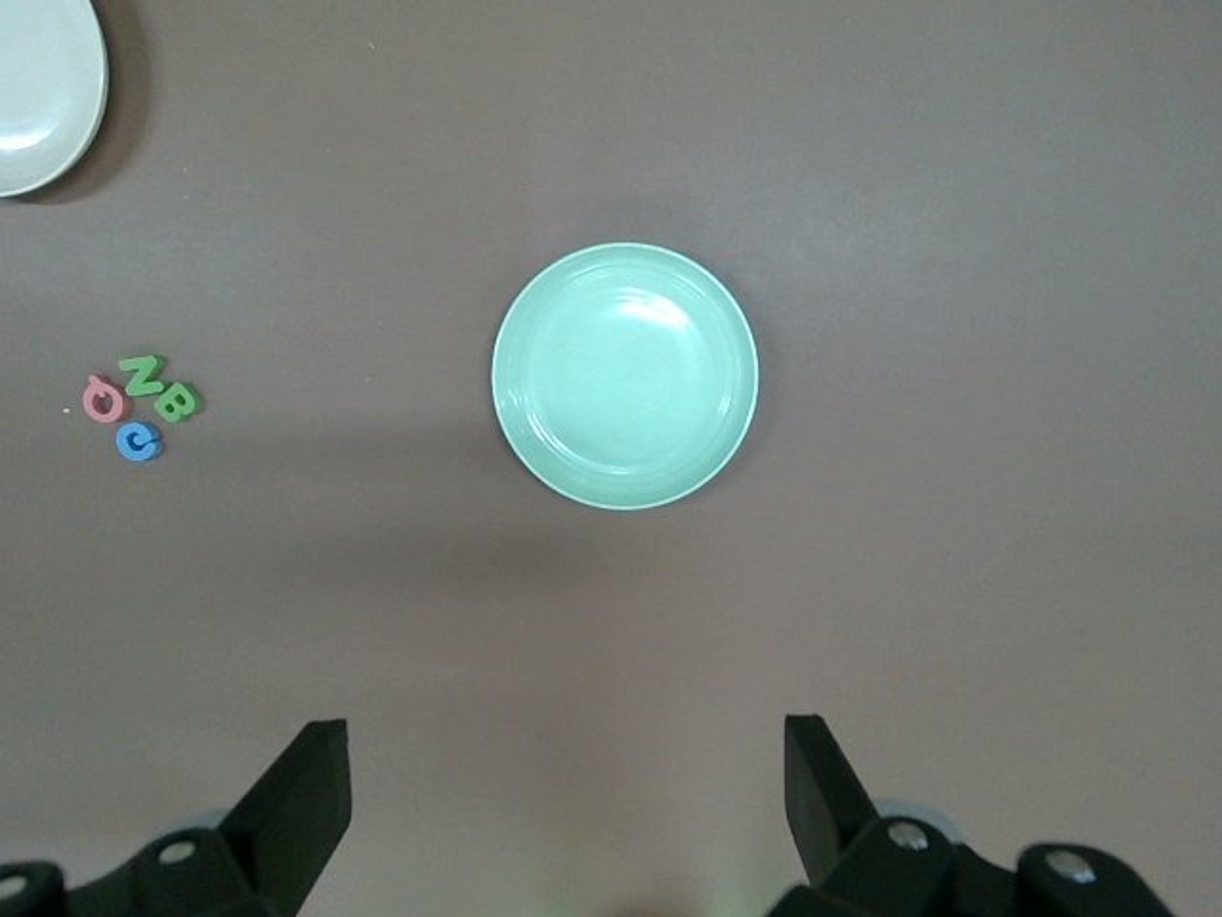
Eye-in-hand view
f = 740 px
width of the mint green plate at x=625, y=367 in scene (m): 0.197
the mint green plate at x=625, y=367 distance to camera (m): 0.569
